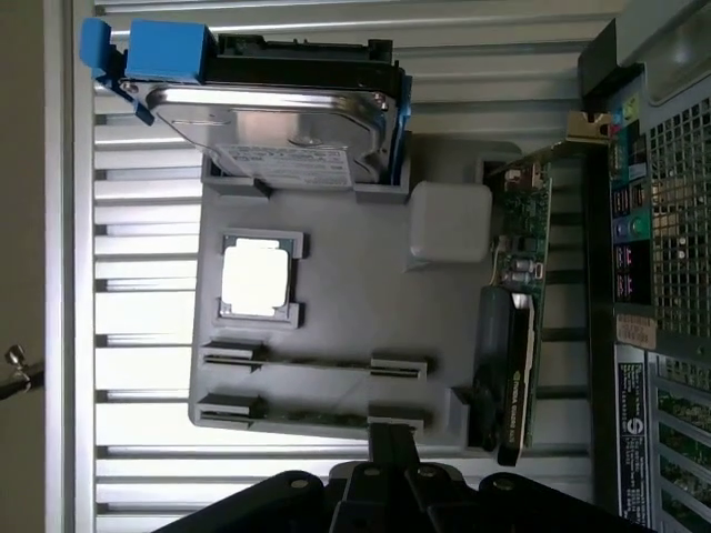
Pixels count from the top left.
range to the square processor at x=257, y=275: 0.287 m
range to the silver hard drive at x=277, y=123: 0.173 m
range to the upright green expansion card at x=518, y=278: 0.231 m
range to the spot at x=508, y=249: 0.243 m
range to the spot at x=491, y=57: 0.305 m
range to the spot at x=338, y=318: 0.298 m
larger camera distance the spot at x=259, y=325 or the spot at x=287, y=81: The spot at x=259, y=325
